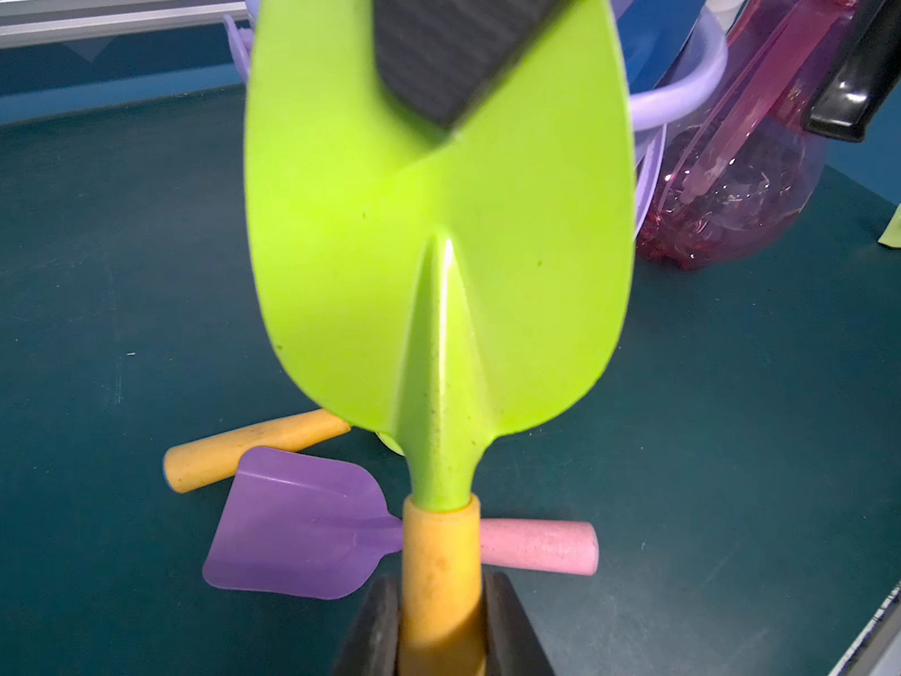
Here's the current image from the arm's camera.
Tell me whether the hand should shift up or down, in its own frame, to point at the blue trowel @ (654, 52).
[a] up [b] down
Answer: a
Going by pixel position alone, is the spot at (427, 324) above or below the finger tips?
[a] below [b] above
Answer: b
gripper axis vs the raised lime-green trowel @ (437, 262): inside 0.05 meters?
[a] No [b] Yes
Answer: a
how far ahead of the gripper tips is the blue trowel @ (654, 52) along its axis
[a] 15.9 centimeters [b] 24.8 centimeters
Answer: a
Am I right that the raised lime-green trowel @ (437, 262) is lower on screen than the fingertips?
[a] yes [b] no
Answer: b
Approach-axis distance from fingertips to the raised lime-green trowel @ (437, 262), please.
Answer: 0.8 centimeters
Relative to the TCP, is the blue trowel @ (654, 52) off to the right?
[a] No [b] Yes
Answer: b
